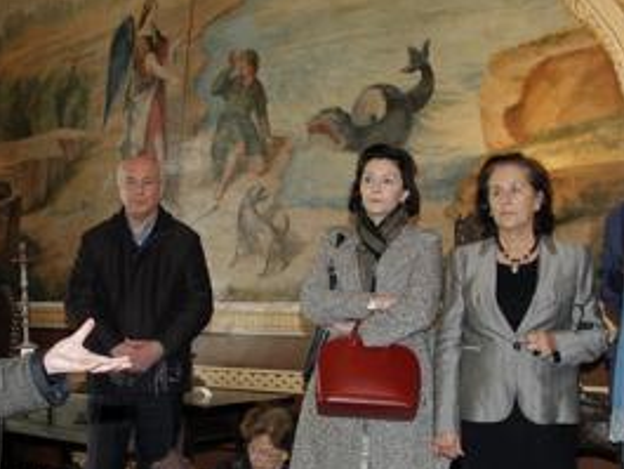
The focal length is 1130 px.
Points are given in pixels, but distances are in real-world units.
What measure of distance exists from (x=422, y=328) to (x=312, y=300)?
39 cm

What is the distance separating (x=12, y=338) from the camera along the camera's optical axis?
7349mm

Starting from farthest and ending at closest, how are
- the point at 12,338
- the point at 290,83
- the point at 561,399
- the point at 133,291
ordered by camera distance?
the point at 12,338
the point at 290,83
the point at 133,291
the point at 561,399

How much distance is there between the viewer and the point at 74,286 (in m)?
4.89

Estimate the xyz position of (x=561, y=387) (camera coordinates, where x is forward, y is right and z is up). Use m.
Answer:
(3.65, 0.78, -0.49)

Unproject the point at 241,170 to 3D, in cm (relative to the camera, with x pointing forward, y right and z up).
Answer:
(610, -38, 34)

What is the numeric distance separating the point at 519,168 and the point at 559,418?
0.81m

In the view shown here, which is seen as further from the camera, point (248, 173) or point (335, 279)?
point (248, 173)

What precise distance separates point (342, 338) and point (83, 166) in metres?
3.82

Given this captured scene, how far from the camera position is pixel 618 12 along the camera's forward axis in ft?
15.7

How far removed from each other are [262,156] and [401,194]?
2207 mm

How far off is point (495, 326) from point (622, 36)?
1.66 meters

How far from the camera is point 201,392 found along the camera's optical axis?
550 centimetres

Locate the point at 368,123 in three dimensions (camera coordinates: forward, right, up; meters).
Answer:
(5.55, 0.27, 0.53)

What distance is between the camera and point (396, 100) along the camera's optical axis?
5.45 m

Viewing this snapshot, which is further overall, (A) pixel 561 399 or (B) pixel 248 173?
(B) pixel 248 173

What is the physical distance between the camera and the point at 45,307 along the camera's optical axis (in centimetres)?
739

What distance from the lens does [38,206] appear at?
24.6 ft

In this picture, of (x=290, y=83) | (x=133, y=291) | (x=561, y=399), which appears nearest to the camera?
(x=561, y=399)

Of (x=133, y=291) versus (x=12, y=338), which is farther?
(x=12, y=338)

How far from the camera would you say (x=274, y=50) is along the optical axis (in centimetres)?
598

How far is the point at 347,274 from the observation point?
3.94m

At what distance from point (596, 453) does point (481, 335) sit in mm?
933
